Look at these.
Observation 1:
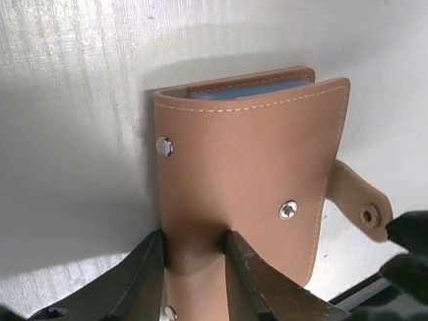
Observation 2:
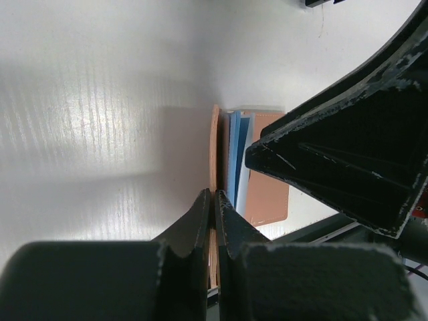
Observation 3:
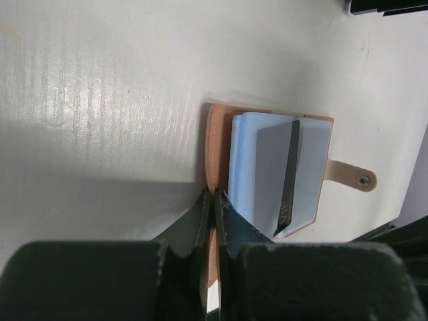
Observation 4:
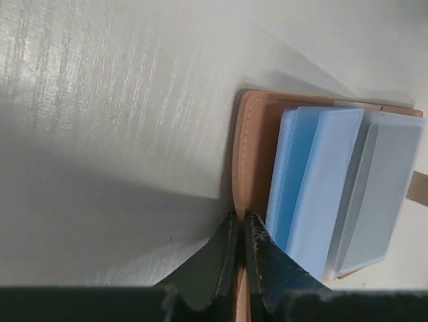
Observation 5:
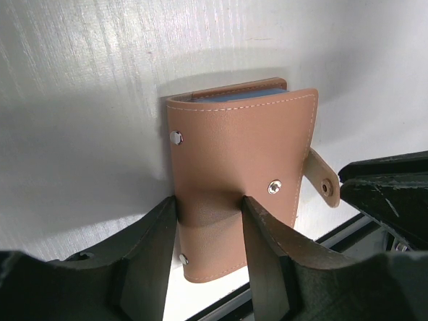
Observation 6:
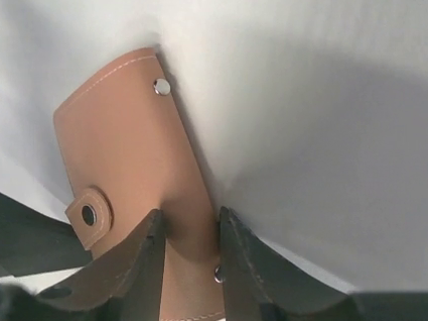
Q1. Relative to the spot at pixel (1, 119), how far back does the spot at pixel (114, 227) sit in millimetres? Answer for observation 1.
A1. 32

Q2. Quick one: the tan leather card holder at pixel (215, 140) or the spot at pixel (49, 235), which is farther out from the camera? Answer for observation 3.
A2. tan leather card holder at pixel (215, 140)

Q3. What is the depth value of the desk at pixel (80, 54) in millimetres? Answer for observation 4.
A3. 96

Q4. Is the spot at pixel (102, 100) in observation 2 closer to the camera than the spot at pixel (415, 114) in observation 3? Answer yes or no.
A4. Yes.

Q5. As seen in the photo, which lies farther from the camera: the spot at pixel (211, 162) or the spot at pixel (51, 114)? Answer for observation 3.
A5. spot at pixel (211, 162)

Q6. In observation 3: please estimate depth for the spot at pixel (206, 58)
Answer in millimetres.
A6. 131

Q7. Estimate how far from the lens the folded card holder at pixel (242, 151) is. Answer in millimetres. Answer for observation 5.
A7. 136

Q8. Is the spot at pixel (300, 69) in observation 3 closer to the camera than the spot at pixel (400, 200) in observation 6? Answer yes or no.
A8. No.

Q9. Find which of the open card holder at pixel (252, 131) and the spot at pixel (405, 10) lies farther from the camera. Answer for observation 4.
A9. spot at pixel (405, 10)

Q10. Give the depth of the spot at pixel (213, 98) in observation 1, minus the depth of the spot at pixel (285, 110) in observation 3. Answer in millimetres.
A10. -51

